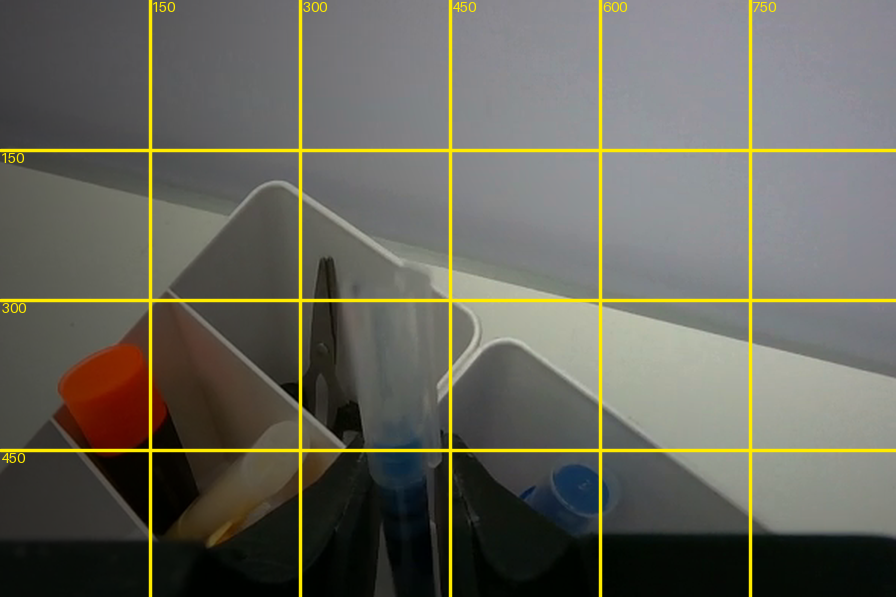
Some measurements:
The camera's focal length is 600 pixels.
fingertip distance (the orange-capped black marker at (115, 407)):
4 inches
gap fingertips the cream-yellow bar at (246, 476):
2 inches
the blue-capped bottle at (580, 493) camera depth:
6 inches
